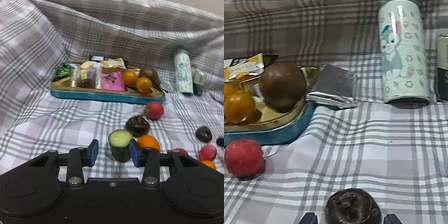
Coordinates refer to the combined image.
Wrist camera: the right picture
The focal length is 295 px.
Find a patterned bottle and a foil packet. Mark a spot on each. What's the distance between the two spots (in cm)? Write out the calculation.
Patterned bottle: pixel (403, 47), depth ≈ 36.7 cm
Foil packet: pixel (332, 87), depth ≈ 38.9 cm
Gap across the image ≈ 10.6 cm
Depth gap = 38.9 - 36.7 = 2.2 cm
Total distance = √(gap across the image² + depth gap²) = √(10.6² + 2.2²) = 10.8 cm
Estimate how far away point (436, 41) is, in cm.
39.0
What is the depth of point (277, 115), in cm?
32.1
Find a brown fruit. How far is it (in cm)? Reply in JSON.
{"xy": [281, 86], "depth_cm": 34.7}
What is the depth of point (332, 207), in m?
0.217
